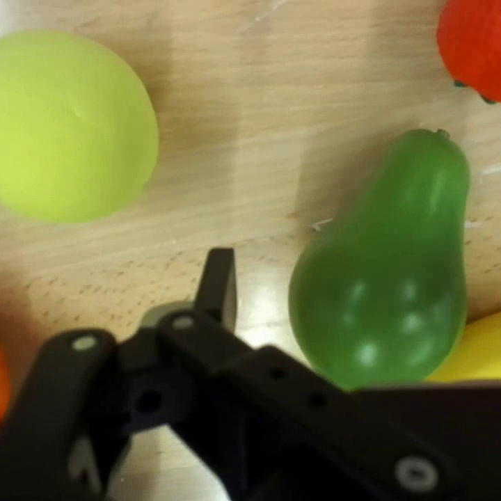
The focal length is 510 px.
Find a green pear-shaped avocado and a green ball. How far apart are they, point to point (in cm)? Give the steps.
Green pear-shaped avocado: pixel (378, 280), depth ≈ 15.0 cm
Green ball: pixel (53, 119), depth ≈ 14.7 cm
Gap in the image plane ≈ 10.5 cm
Depth gap = 15.0 - 14.7 = 0.3 cm
Straight-line distance = sqrt(gap in the image plane^2 + depth gap^2) = sqrt(10.5^2 + 0.3^2) = 10.5 cm
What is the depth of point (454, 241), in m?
0.162
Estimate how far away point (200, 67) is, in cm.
19.0
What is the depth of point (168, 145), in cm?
20.1
